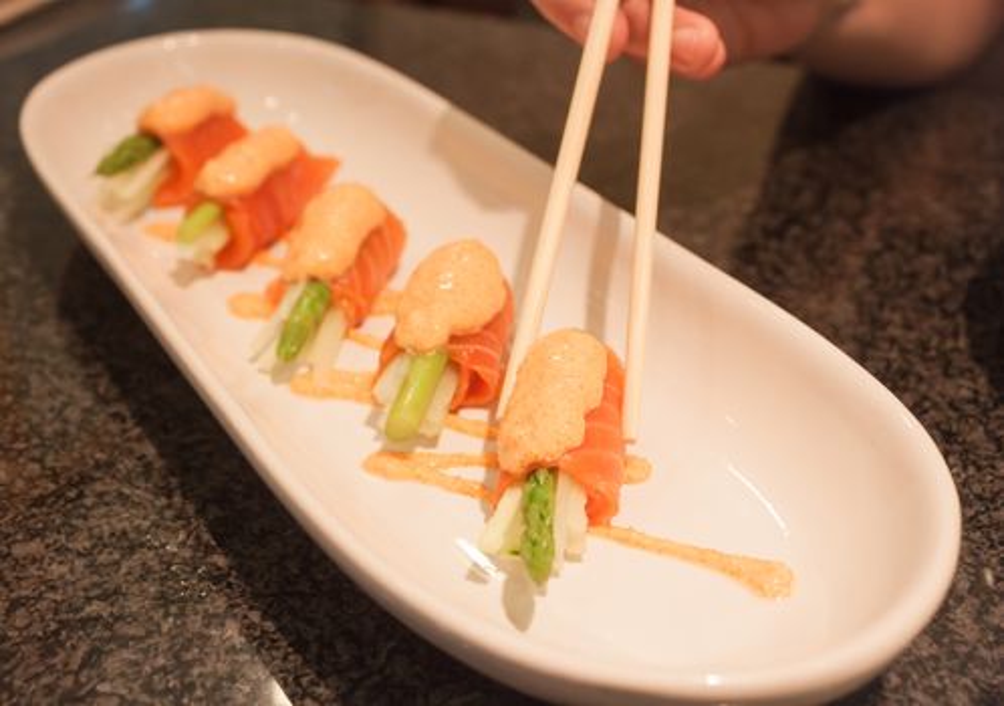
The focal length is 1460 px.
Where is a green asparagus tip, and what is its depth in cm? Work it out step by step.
Position in the image: (128, 154)
Edge pixels: (95, 172), (156, 138)
Apparent span = sqrt((156 - 95)^2 + (172 - 138)^2) = 70 px
Physical span: about 2.3 cm
Depth = focal length * physical span / apparent span = 1460 * 2.3 / 70 = 48.0 cm
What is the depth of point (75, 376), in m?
0.414
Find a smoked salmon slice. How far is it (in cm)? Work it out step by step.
Position in the image: (595, 452)
Edge pixels: (589, 523), (619, 362)
Apparent span = sqrt((619 - 589)^2 + (523 - 362)^2) = 164 px
Physical span: about 4.0 cm
Depth = focal length * physical span / apparent span = 1460 * 4.0 / 164 = 35.6 cm
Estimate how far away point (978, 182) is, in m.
0.520
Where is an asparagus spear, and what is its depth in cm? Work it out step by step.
Position in the image: (539, 523)
Edge pixels: (537, 581), (539, 468)
Apparent span = sqrt((539 - 537)^2 + (581 - 468)^2) = 113 px
Physical span: about 2.6 cm
Depth = focal length * physical span / apparent span = 1460 * 2.6 / 113 = 33.6 cm
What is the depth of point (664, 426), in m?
0.386
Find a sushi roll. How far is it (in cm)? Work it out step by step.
Position in the image: (557, 452)
Edge pixels: (533, 577), (583, 331)
Apparent span = sqrt((583 - 533)^2 + (577 - 331)^2) = 251 px
Physical span: about 6.0 cm
Depth = focal length * physical span / apparent span = 1460 * 6.0 / 251 = 34.9 cm
